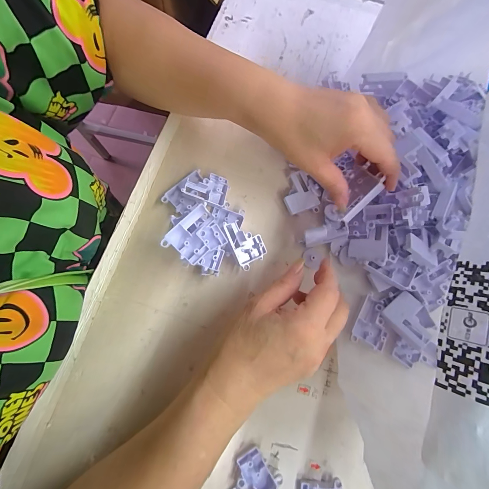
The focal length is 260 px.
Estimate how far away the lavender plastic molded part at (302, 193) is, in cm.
29.7
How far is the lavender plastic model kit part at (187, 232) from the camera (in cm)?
23.7
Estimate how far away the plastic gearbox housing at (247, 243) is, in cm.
28.2
